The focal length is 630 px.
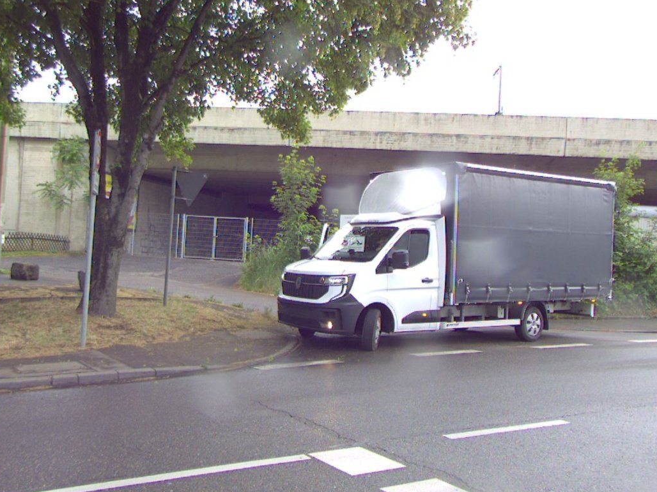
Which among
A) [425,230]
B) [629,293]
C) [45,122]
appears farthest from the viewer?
[45,122]

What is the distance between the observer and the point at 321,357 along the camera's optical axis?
944cm

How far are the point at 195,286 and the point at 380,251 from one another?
908 centimetres

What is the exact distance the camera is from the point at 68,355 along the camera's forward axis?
8029mm

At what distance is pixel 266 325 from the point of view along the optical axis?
1193cm

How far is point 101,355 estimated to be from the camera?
8.18 metres

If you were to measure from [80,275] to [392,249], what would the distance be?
16.9ft

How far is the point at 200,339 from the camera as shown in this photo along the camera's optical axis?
32.9 feet

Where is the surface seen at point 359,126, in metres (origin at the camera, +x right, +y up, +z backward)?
(1.36, 5.46, -30.48)

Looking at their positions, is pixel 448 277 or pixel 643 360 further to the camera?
pixel 448 277

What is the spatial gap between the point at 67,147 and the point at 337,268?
78.8ft

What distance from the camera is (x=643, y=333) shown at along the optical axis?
1459 centimetres

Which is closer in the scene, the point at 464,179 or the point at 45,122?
the point at 464,179

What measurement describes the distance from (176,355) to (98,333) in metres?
1.72

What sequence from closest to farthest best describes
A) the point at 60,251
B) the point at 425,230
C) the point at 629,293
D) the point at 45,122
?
the point at 425,230 < the point at 629,293 < the point at 60,251 < the point at 45,122

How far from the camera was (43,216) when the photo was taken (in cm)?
3042

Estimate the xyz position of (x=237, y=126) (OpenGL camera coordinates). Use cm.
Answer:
(-447, 563, -3041)

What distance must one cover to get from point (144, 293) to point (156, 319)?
2596mm

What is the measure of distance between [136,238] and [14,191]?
7140 millimetres

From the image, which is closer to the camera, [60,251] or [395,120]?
[60,251]

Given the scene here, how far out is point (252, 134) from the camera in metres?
30.5

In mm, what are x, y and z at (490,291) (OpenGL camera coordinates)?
(3020, -827, -12604)

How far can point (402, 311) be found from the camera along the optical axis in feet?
37.1
